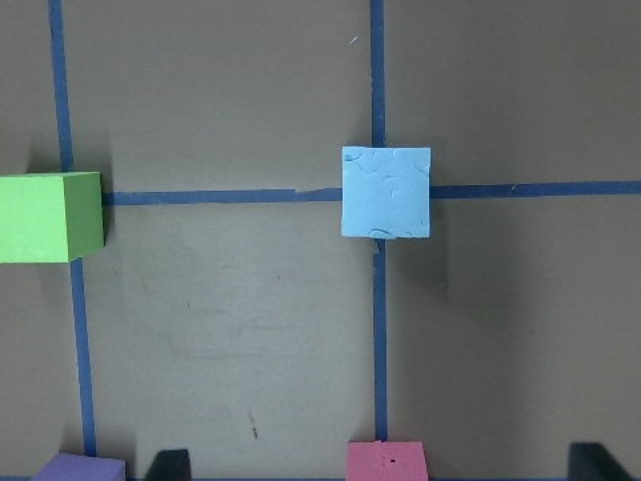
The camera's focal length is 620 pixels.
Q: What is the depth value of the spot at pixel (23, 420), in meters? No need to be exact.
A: roughly 0.51 meters
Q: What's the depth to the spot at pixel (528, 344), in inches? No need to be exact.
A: roughly 19 inches
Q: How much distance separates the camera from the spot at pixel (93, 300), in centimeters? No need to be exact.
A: roughly 49 centimeters
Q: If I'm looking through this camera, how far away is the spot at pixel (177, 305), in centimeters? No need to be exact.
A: roughly 49 centimeters
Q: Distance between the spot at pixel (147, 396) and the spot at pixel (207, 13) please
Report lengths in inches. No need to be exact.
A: roughly 12 inches
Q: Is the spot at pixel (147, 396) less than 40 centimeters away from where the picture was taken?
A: no
